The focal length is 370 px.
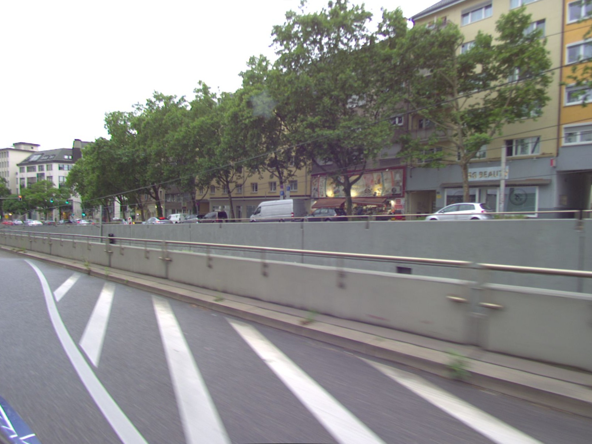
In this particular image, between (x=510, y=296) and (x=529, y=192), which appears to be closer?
(x=510, y=296)

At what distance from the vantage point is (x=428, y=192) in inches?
1503

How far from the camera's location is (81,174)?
77.0 metres

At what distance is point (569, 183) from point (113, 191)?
66.7m

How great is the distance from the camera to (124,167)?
57.5 metres

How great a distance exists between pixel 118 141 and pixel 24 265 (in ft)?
159

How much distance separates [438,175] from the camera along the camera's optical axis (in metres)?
32.8

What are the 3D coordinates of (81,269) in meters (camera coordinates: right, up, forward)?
(-6.28, -1.36, 10.69)

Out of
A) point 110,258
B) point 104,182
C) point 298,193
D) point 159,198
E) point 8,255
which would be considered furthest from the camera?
point 159,198

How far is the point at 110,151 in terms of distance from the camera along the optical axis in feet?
169

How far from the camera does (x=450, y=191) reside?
35201mm

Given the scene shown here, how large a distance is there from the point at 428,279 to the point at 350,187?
2181 cm

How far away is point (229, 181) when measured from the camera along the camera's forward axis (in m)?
47.1

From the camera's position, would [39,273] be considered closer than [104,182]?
Yes

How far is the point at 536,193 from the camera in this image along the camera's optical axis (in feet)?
89.9

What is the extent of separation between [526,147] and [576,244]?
71.7 ft

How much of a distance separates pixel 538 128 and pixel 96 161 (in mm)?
54142

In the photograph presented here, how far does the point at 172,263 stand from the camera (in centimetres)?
806

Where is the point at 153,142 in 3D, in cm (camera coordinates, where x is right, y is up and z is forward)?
(-1871, 1014, 4816)

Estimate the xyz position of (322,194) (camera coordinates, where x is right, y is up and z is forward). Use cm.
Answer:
(302, 306, 4256)

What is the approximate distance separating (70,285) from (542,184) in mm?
30177

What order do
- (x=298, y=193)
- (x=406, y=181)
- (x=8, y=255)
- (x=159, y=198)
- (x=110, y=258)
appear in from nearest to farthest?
(x=110, y=258) → (x=8, y=255) → (x=406, y=181) → (x=298, y=193) → (x=159, y=198)

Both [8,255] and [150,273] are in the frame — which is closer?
[150,273]
